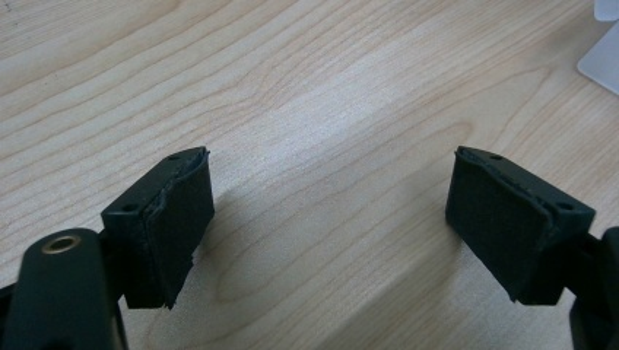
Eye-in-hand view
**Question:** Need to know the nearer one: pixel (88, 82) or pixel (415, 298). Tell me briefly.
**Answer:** It looks like pixel (415, 298) is nearer.

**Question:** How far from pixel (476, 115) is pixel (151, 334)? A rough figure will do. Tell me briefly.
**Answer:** The distance is about 5 inches.

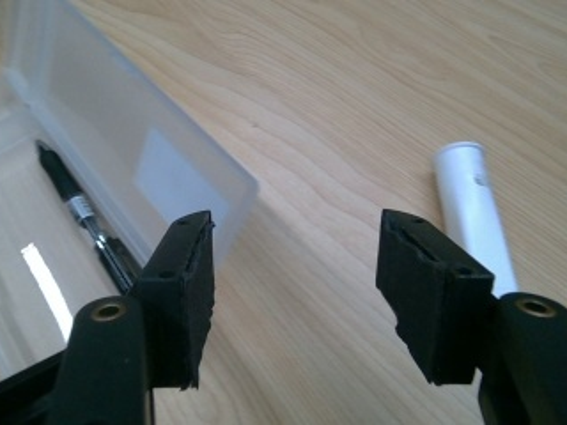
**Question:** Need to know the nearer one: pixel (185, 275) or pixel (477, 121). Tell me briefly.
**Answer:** It looks like pixel (185, 275) is nearer.

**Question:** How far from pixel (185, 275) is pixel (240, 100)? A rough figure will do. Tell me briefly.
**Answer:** The distance is about 8 inches.

